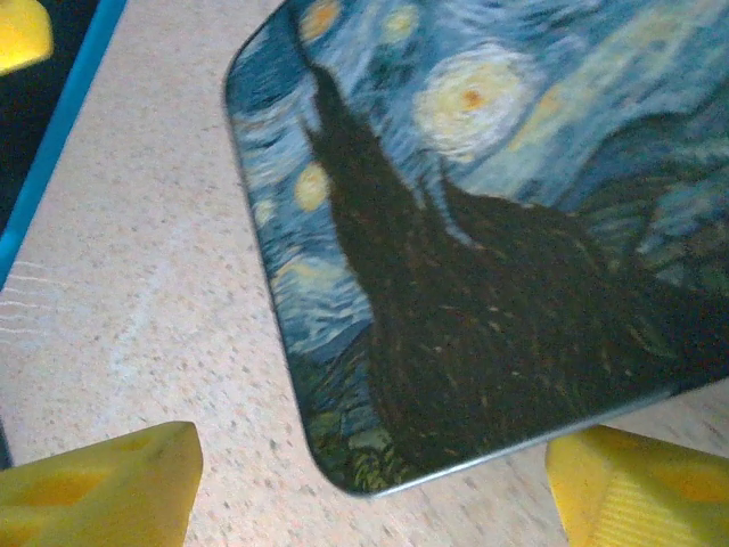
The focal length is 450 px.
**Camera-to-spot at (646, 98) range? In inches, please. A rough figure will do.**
Approximately 3 in.

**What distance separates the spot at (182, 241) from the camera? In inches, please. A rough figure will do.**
Close to 11 in.

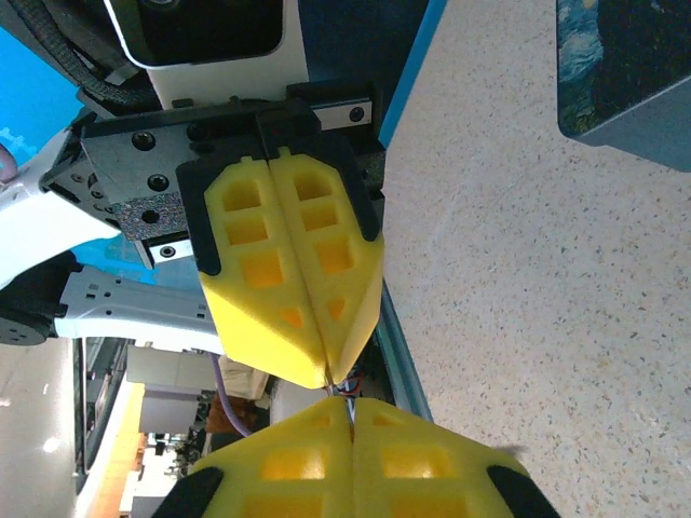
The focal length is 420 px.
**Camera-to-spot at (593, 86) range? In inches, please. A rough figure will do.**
Approximately 7 in.

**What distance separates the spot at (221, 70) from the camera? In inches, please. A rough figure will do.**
Close to 5 in.

